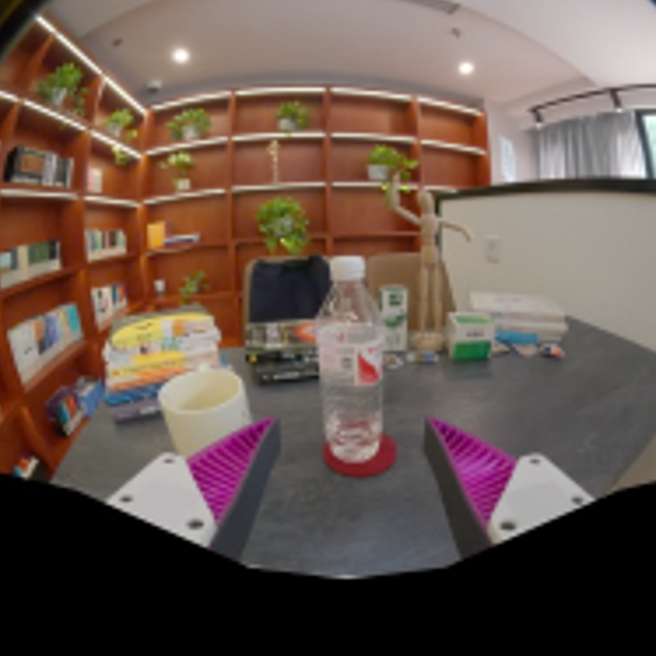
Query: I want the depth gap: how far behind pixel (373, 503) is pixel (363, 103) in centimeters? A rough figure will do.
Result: Along the optical axis, pixel (363, 103) is offset behind pixel (373, 503) by 189 centimetres.
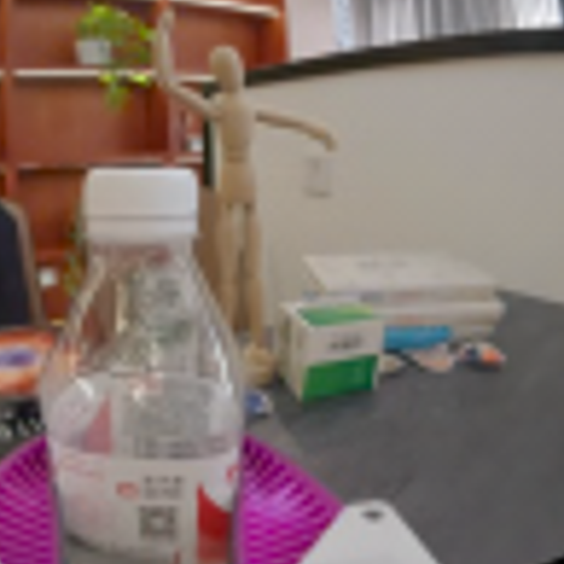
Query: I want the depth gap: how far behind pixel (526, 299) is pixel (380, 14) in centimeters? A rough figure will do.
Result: Along the optical axis, pixel (380, 14) is offset behind pixel (526, 299) by 208 centimetres.
